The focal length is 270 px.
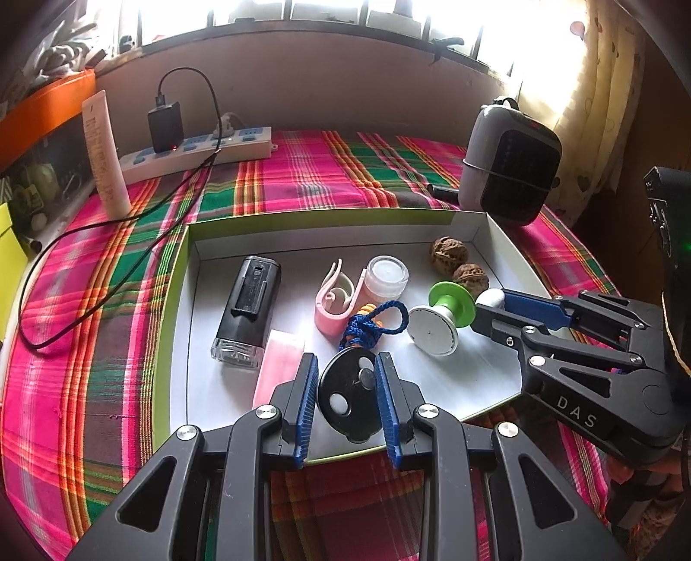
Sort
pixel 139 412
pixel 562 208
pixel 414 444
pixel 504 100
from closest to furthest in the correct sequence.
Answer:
1. pixel 414 444
2. pixel 139 412
3. pixel 504 100
4. pixel 562 208

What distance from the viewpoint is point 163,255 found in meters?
0.178

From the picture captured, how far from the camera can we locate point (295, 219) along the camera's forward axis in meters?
0.171

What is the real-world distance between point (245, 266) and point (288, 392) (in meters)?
0.090

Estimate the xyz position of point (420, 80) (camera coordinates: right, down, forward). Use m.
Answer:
(0.151, -0.429, 0.396)

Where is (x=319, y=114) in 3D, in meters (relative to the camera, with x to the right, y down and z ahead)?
(-0.049, -0.333, 0.413)

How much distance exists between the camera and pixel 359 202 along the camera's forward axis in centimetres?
24.6

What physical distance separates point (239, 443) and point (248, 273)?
105mm

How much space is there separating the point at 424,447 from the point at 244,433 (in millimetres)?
53

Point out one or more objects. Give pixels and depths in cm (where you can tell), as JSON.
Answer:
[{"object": "black cable", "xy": [92, 226]}, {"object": "white tray", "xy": [484, 376], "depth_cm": 14.6}, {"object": "black disc", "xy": [352, 395], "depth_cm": 10.6}]

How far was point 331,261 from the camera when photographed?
0.624ft

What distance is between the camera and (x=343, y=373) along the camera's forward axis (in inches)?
4.31

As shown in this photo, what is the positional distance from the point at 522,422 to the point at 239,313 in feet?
0.594

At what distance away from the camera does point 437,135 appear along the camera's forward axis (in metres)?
0.494

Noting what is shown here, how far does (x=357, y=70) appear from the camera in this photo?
0.363 meters

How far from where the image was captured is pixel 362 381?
0.109 metres

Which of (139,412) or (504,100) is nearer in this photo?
(139,412)

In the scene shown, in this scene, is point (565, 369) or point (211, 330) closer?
point (565, 369)
